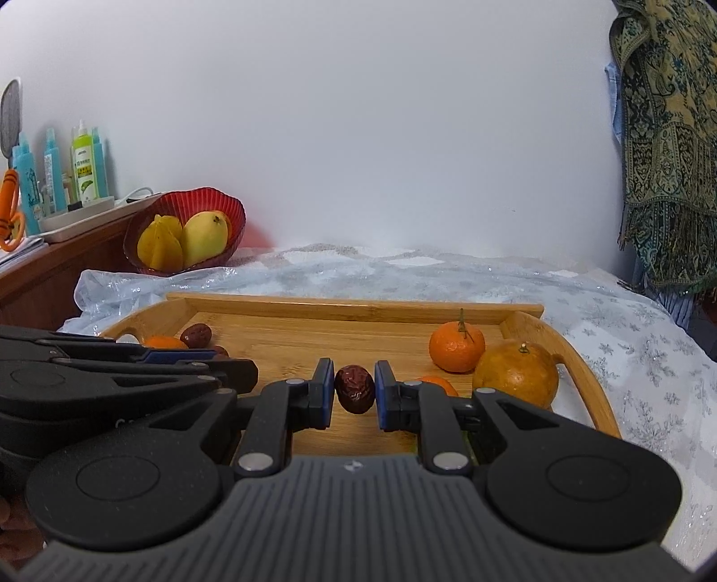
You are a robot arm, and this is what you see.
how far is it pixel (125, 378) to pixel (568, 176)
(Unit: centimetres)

66.4

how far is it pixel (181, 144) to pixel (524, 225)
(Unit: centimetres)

70.7

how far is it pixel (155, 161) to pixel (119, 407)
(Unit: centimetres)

74.1

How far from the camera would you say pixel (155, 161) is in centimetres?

61.5

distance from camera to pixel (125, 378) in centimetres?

8.5

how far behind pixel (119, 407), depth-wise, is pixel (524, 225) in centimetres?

48.6

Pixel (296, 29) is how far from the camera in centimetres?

47.0

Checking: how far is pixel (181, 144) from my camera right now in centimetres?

59.3

